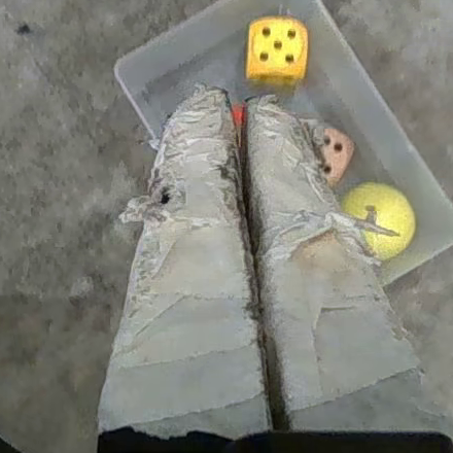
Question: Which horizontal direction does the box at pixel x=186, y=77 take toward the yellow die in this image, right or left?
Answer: right

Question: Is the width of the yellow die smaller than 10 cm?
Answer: yes

